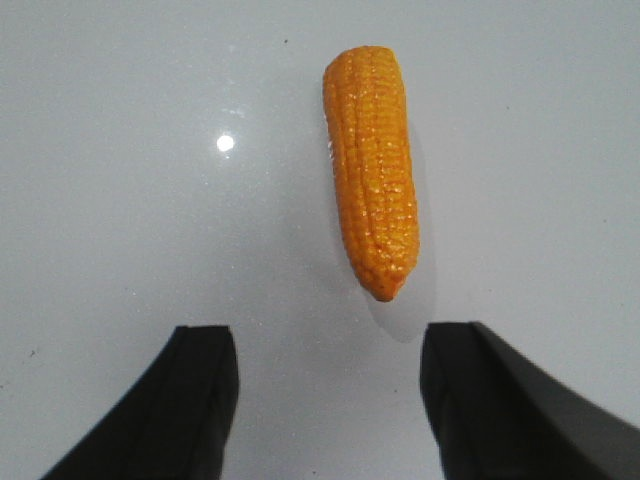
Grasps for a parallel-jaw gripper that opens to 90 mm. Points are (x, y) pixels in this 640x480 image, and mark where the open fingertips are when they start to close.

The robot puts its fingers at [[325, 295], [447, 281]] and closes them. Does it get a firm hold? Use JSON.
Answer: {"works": false, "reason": "off_balance"}

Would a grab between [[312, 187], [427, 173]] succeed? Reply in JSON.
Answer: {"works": true}

